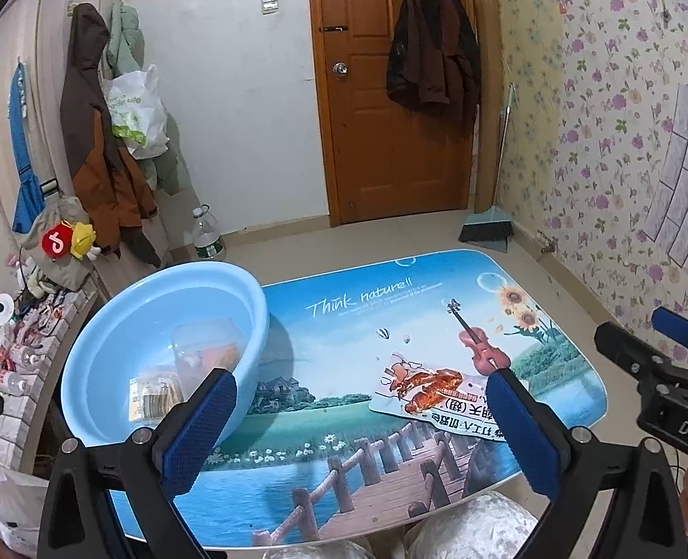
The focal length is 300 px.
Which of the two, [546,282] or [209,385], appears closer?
[209,385]

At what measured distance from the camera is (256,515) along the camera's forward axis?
193 mm

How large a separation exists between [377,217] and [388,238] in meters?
0.239

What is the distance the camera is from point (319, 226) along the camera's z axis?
1.765m

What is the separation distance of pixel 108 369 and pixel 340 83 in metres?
1.531

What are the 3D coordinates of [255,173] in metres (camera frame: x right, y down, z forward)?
(-0.487, -0.571, 1.517)

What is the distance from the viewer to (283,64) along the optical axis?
119.3cm

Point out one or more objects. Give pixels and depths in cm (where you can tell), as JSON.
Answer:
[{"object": "light blue basin", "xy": [161, 343], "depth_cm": 34.4}, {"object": "packet", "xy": [438, 400], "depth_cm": 26.7}, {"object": "small flat pack", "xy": [152, 392], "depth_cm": 24.7}, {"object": "clear plastic container", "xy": [206, 347]}]

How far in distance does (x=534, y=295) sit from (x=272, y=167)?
4.794 ft

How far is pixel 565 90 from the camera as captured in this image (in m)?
0.855

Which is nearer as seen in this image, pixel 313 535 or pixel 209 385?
pixel 209 385

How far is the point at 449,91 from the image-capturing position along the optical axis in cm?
120.9

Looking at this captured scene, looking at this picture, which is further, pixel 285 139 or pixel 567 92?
pixel 285 139

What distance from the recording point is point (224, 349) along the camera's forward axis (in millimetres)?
224

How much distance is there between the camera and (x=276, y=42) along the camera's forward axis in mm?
1114

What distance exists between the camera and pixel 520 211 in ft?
4.748

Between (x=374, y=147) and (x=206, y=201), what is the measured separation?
0.990 m

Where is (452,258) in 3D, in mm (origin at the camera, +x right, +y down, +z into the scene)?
(180, -36, 480)
